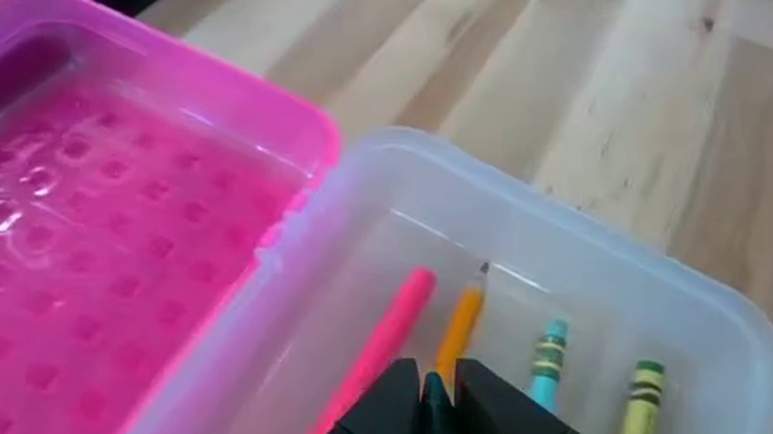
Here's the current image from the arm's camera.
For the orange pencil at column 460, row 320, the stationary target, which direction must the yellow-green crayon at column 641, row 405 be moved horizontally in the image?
left
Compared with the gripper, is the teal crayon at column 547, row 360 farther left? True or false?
false
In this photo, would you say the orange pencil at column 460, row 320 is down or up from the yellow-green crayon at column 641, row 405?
up
